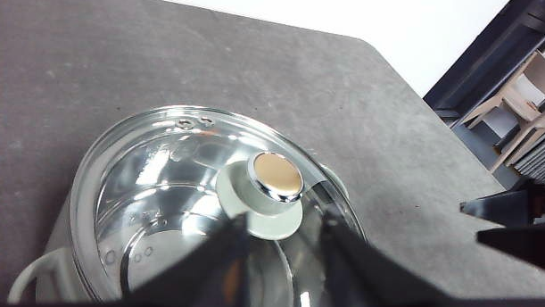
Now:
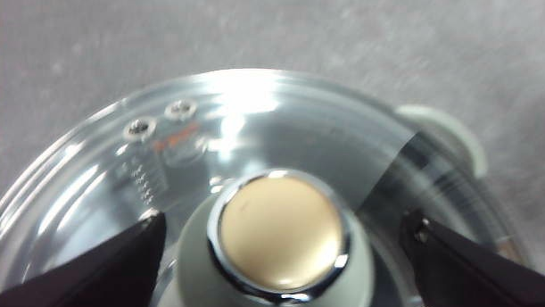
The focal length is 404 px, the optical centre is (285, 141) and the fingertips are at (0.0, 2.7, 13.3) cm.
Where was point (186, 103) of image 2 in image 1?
[209, 118]
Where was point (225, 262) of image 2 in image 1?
[257, 178]
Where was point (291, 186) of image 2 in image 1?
[283, 161]
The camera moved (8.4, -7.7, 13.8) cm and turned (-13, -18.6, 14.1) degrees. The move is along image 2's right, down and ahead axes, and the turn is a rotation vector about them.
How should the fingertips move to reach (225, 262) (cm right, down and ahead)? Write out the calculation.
Same point in image 1: (257, 178)
Lens distortion: small
With the camera's turn undone = (257, 178) rotated by (13, 18.6, -14.1) degrees = (389, 75)
Disparity in y = 75 − 262 = -187 px
Pixels from centre = 75 − 141 = -66 px
Depth = (focal length × move down − pixels from centre × move ahead) ÷ disparity = (404 × (-7.7) − (-66) × 13.8) ÷ (-187) = (-3110.8 − (-910.8)) ÷ (-187) = -2200 ÷ (-187) = 11.8 cm
Right of the camera = (x − centre x) × depth ÷ focal length = (225 − 285) × 11.8 ÷ 404 = -1.8 cm
Down from the camera = (y − centre y) × depth ÷ focal length = (262 − 141) × 11.8 ÷ 404 = 3.5 cm
From the fingertips = (right, down, depth) − fingertips = (-1.8, 3.5, 11.8) − (0.0, 2.7, 13.3) = (-1.8, 0.8, -1.5) cm
Is that point where the fingertips would close? yes
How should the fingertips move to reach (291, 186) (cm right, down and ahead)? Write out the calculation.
Same point in image 1: (283, 161)
Lens distortion: small
With the camera's turn undone = (283, 161) rotated by (13, 18.6, -14.1) degrees = (412, 50)
Disparity in y = 50 − 186 = -136 px
Pixels from centre = 50 − 141 = -91 px
Depth = (focal length × move down − pixels from centre × move ahead) ÷ disparity = (404 × (-7.7) − (-91) × 13.8) ÷ (-136) = (-3110.8 − (-1255.8)) ÷ (-136) = -1855 ÷ (-136) = 13.6 cm
Right of the camera = (x − centre x) × depth ÷ focal length = (291 − 285) × 13.6 ÷ 404 = 0.2 cm
Down from the camera = (y − centre y) × depth ÷ focal length = (186 − 141) × 13.6 ÷ 404 = 1.5 cm
From the fingertips = (right, down, depth) − fingertips = (0.2, 1.5, 13.6) − (0.0, 2.7, 13.3) = (0.2, -1.2, 0.3) cm
Is that point where the fingertips would close? maybe
